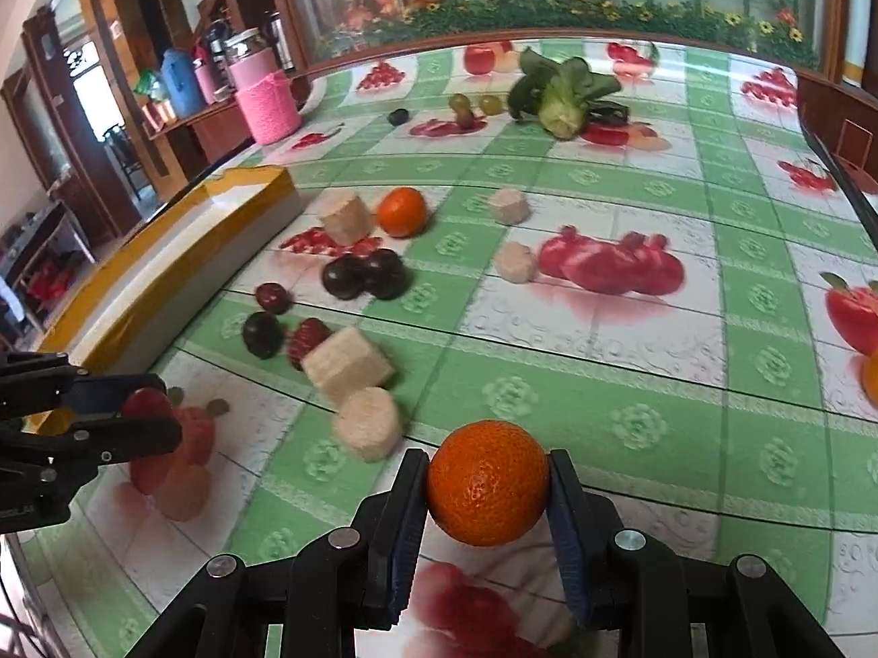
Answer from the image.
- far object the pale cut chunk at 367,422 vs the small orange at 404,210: the small orange
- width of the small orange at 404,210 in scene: 1.3 inches
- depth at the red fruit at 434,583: 5.2 inches
